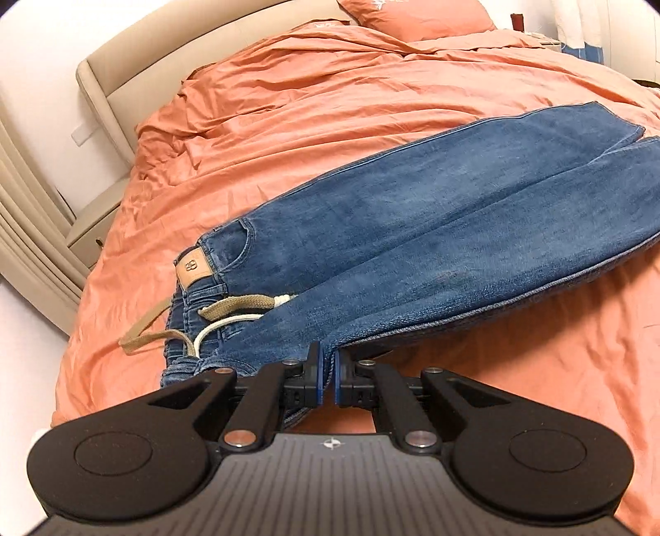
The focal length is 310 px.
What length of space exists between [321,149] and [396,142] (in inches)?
5.01

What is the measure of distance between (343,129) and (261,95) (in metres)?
0.43

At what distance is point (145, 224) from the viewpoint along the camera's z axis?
0.52 metres

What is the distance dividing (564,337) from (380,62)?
3.106 feet

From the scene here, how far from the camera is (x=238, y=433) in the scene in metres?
0.06

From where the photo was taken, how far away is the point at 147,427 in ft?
0.19

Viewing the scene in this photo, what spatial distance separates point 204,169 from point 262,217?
13.45 inches

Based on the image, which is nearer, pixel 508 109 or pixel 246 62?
pixel 508 109

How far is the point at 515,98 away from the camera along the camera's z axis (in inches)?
18.90

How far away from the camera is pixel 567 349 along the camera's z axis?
19.5 centimetres

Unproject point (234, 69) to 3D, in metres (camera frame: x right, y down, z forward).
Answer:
(-0.311, -0.658, 0.786)

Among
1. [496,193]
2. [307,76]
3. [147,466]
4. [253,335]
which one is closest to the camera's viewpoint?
[147,466]

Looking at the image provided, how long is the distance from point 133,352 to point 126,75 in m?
1.21

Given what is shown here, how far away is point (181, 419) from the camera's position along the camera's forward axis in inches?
2.46

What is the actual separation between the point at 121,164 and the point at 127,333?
1240 millimetres

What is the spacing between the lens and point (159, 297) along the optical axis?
14.57 inches

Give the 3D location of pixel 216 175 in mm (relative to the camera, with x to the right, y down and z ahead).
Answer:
(-209, -180, 509)

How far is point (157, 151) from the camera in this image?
827mm

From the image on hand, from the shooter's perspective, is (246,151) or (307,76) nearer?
(246,151)

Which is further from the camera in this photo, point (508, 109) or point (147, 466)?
point (508, 109)

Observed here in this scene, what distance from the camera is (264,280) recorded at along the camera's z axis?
32.8 cm

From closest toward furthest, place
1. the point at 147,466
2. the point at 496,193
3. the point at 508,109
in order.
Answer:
the point at 147,466 → the point at 496,193 → the point at 508,109

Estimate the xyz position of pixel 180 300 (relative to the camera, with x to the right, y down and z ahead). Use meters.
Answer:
(-0.189, 0.032, 0.351)
